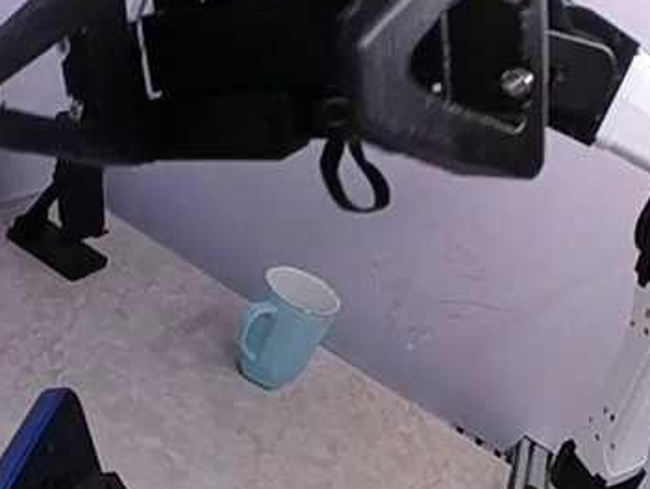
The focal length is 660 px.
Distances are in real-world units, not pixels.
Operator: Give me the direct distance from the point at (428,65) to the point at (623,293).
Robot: The point at (428,65) and the point at (623,293) sit about 69.8 centimetres from each other.
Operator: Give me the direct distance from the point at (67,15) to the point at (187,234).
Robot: The point at (67,15) and the point at (187,234) sit about 79.5 centimetres from each other.
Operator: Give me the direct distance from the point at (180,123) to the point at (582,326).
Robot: The point at (180,123) and the point at (582,326) sit about 69.9 centimetres from each other.
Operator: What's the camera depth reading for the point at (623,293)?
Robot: The point at (623,293) is at a depth of 75.1 centimetres.
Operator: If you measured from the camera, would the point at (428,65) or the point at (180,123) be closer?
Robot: Comparing the point at (428,65) and the point at (180,123), the smaller distance from the camera belongs to the point at (428,65).
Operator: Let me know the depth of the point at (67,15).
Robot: Judging by eye, the point at (67,15) is 15.9 centimetres from the camera.
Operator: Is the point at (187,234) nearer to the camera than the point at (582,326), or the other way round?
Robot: Depth-wise, of the point at (582,326) and the point at (187,234), the nearer is the point at (582,326).
